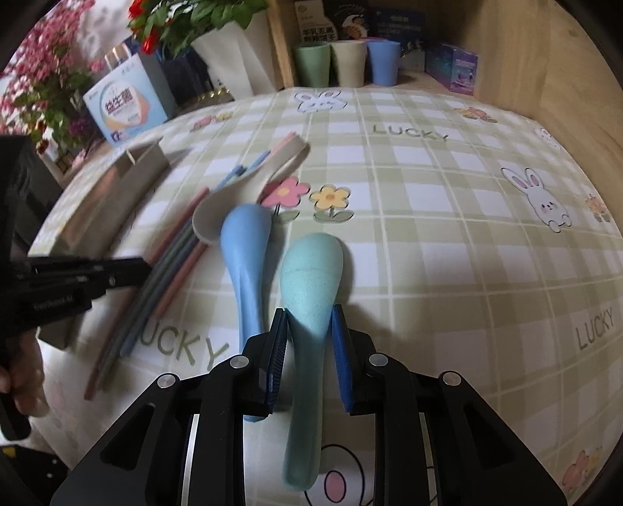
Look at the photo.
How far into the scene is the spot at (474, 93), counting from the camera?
351 mm
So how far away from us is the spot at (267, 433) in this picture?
99 mm
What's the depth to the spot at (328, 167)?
205 mm
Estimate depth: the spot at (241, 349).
123 mm
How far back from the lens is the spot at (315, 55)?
317 mm
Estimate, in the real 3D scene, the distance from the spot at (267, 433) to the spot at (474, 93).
670 mm
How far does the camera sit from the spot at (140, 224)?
208 mm
